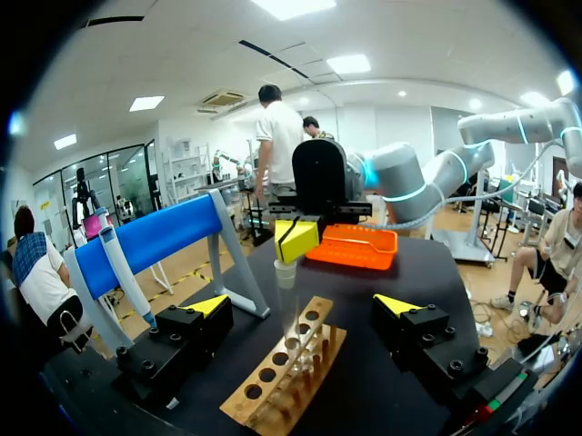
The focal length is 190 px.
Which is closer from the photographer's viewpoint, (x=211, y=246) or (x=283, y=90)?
(x=211, y=246)

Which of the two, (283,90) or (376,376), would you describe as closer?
(376,376)

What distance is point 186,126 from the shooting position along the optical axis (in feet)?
12.455

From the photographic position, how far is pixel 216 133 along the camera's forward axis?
463.4 centimetres

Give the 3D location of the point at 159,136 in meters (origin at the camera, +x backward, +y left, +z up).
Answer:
(-3.253, 3.256, 2.094)

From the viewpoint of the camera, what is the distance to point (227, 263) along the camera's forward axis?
6.787ft

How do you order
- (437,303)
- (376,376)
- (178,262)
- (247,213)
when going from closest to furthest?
(376,376) < (437,303) < (178,262) < (247,213)

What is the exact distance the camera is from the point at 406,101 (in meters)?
3.496

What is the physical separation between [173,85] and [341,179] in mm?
3455

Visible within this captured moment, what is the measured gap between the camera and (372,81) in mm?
2673

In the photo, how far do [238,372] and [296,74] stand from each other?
3.773 m

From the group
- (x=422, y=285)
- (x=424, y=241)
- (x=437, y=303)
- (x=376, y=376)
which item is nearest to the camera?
(x=376, y=376)

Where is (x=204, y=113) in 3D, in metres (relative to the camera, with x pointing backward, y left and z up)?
(-3.808, 2.397, 2.857)

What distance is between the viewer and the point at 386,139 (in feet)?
14.218

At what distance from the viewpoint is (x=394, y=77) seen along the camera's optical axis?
8.121ft

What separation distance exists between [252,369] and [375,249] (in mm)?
402

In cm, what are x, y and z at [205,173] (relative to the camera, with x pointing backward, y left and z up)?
(-435.6, 239.4, 133.5)

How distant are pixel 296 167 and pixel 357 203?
9.1 centimetres

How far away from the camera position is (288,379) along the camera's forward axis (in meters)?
0.229

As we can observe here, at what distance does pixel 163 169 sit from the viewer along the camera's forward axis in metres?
3.633

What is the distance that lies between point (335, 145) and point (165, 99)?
12.963 ft

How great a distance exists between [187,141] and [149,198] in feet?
6.736

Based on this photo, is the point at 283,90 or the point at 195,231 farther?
the point at 283,90
